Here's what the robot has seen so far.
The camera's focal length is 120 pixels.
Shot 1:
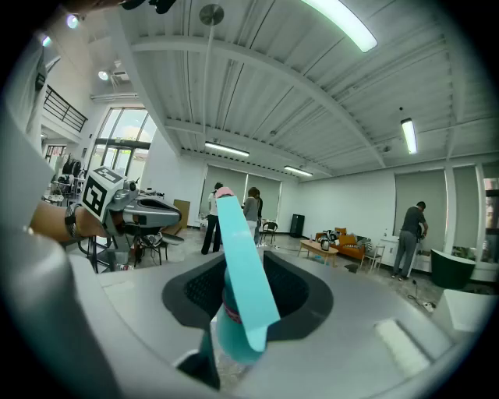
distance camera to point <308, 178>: 5.2 metres
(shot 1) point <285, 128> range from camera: 2.3 metres
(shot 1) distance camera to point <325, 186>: 4.4 metres
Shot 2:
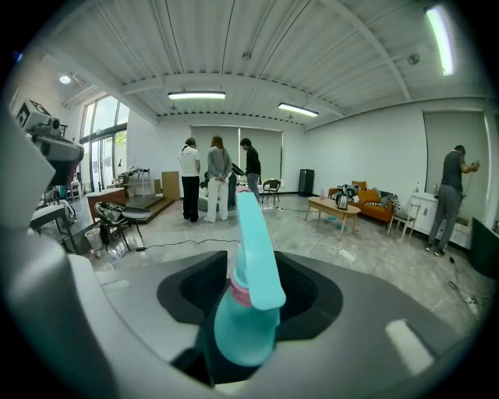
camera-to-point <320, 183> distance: 3.9 metres
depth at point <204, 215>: 2.5 metres
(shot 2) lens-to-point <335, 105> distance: 2.3 metres
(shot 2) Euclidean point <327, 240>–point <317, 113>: 3.1 metres
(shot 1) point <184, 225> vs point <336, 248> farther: Point <184, 225>
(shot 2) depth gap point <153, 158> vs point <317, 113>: 0.8 metres
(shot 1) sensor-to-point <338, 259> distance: 2.6 metres
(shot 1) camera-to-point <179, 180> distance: 4.1 metres
